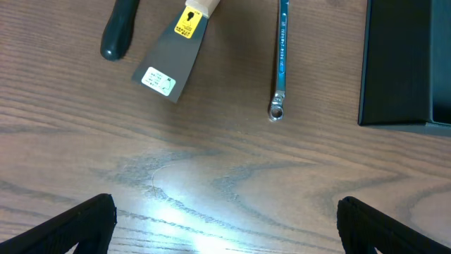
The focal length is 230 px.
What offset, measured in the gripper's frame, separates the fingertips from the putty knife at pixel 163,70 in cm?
left 6.3 cm, up 2.2 cm and forward 15.8 cm
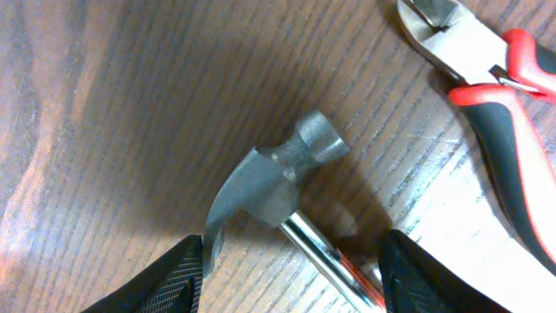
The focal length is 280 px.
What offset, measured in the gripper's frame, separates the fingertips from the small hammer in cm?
left 0.5 cm, up 2.6 cm and forward 0.1 cm
